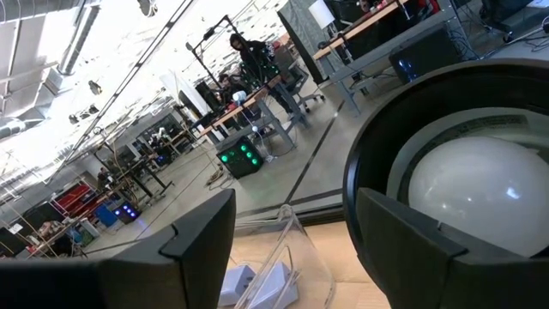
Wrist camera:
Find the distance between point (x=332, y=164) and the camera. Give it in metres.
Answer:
2.582 metres
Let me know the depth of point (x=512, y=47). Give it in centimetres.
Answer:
226.9 centimetres
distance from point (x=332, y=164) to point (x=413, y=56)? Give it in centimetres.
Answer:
118.7 centimetres
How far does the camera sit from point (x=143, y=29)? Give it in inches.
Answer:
180.2 inches
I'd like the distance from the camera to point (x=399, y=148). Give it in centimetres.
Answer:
16.3 centimetres
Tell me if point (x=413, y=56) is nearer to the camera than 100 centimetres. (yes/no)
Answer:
no
